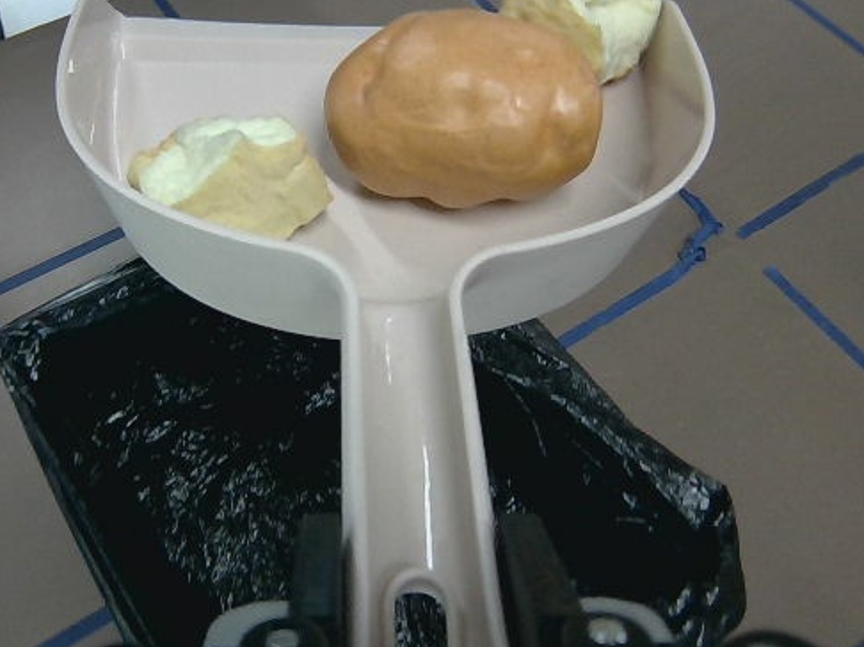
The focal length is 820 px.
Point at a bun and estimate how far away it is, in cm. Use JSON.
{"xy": [466, 107], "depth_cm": 21.9}
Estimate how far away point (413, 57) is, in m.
0.23
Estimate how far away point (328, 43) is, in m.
0.28
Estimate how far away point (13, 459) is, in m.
0.50
